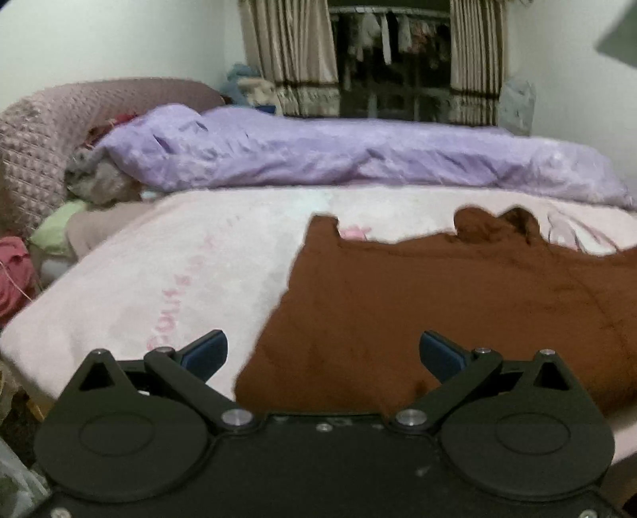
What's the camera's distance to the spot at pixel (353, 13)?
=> 7.5 feet
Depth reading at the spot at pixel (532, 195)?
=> 2.0 feet
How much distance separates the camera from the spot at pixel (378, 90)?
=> 9.8 feet
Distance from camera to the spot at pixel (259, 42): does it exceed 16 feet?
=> nope
